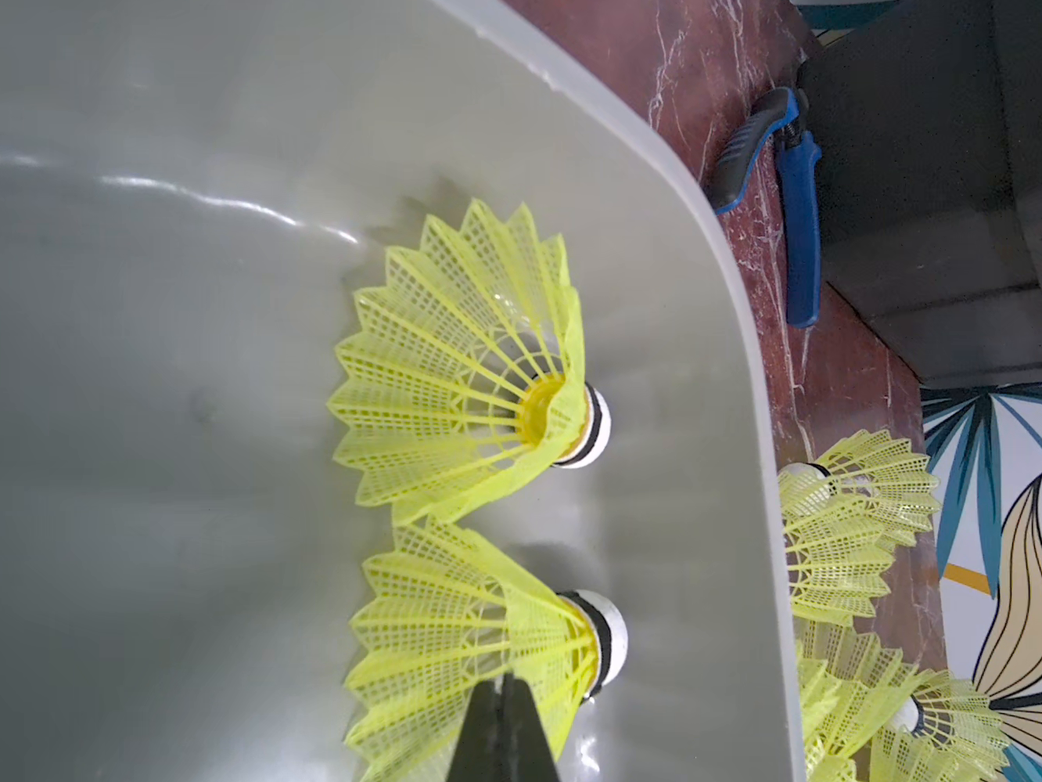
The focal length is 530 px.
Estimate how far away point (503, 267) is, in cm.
12.0
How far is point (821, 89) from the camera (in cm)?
34.6
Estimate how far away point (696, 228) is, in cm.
13.1
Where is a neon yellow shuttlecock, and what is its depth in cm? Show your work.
Pixel: (836, 559)
Endpoints: (832, 499), (847, 625)
Apparent size = sqrt((847 - 832)^2 + (625 - 499)^2) = 127 px
Physical size ≈ 5.1 cm
Depth = focal length * physical size / apparent size = 530 * 5.1 / 127 = 21.3 cm
